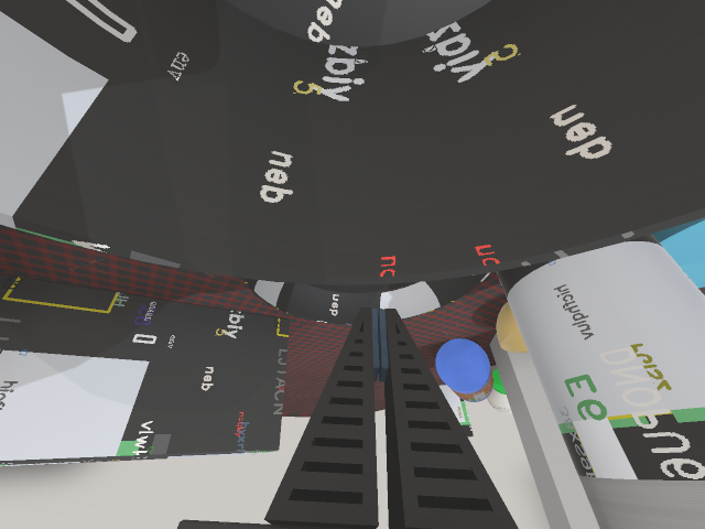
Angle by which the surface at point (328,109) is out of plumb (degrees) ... 13 deg
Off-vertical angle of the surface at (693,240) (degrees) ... 90 deg
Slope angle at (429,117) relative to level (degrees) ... 77 deg
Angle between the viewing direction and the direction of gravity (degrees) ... 56 deg
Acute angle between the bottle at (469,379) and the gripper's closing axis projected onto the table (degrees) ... 64 deg
